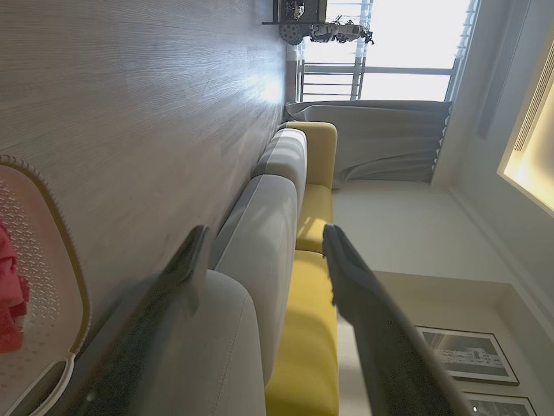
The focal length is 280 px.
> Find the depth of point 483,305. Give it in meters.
Approx. 2.619 m
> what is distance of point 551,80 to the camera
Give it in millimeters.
Approx. 2674 mm
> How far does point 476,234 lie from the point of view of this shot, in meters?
Approx. 3.139 m
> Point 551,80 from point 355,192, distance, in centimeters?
Approx. 227.1 cm
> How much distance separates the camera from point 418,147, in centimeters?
Approx. 377.7 cm
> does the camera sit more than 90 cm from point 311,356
Yes
